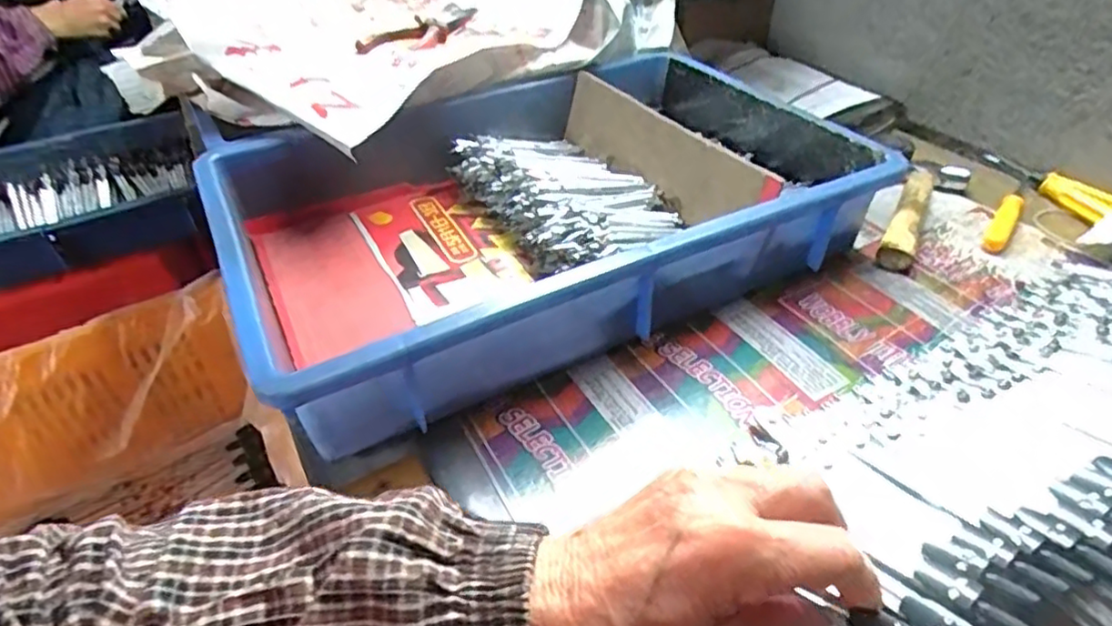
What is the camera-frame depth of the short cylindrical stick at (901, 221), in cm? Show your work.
Edge pixels: (927, 169), (889, 271)
Real size across the line of sight: about 8.5 cm
Size in the image = sqrt((927 - 889)^2 + (271 - 169)^2) = 109 px
Focal length: about 660 px
Depth = focal length * real size / size in the image = 660 * 8.5 / 109 = 51.5 cm
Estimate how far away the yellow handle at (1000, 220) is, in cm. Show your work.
Edge pixels: (1019, 195), (988, 253)
Real size across the line of sight: about 5.0 cm
Size in the image = sqrt((1019 - 988)^2 + (253 - 195)^2) = 66 px
Depth = focal length * real size / size in the image = 660 * 5.0 / 66 = 50.0 cm
